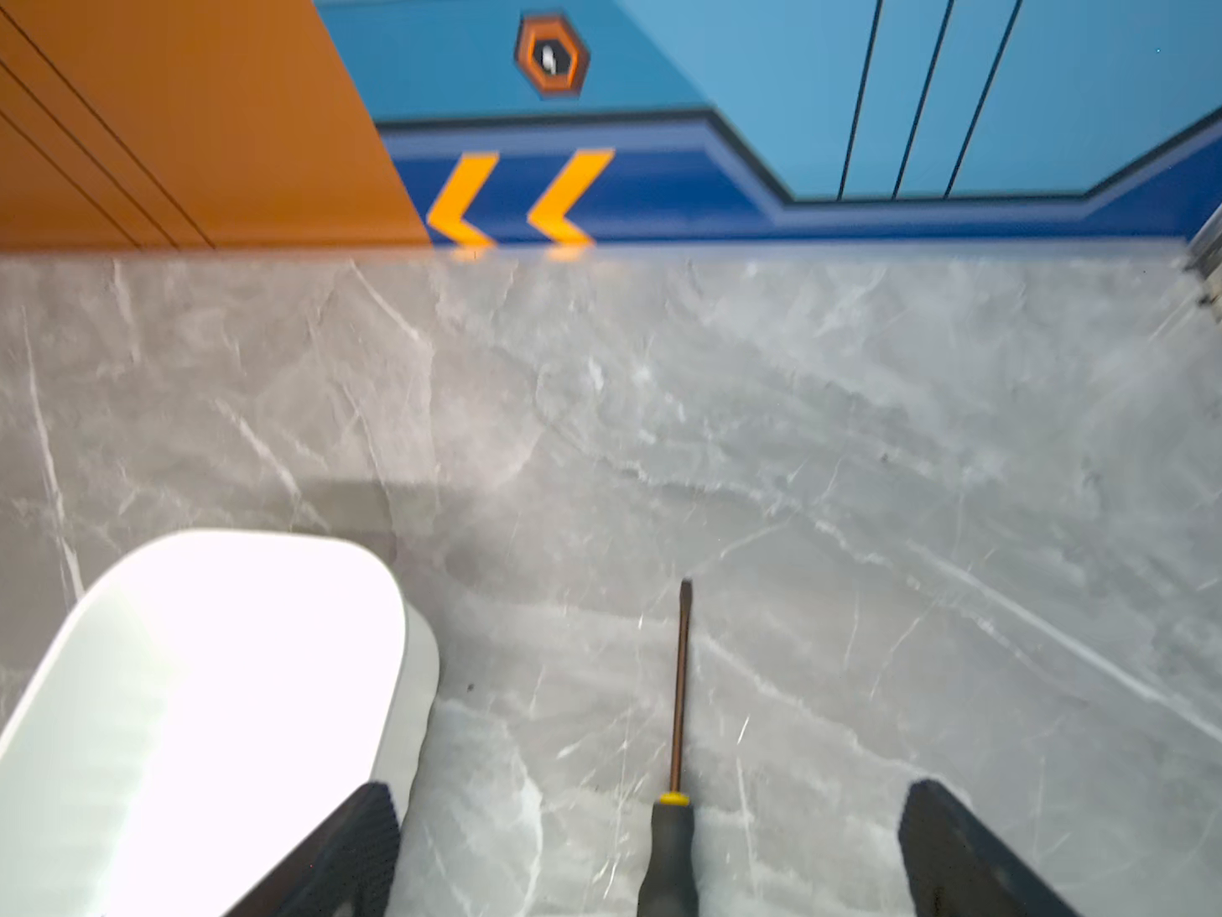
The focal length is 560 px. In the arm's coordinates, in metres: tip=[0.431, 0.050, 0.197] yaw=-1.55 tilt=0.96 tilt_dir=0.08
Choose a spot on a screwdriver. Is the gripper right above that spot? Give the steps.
Screwdriver: pixel (671, 871)
Where the gripper would land: (703, 823)
Error right in the picture ≈ -0.013 m
Error up in the picture ≈ -0.017 m
Picture right, in the arm's axes = (cos(yaw), sin(yaw)) = (cos(-1.55), sin(-1.55)) = (0.021, -1.000)
Picture up, in the arm's axes = (-sin(yaw), cos(yaw)) = (1.000, 0.021)
Move = error right * picture right + error up * picture up = -0.013 * (0.021, -1.000) + (-0.017) * (1.000, 0.021) = (-0.017, 0.013) m
Target = tip + move = (0.431, 0.050) + (-0.017, 0.013) = (0.414, 0.063) m
Distance to move = sqrt((-0.017)^2 + 0.013^2) = 0.021 m
Lined up (within 0.02 m)? 0.021 >= 0.02, so no
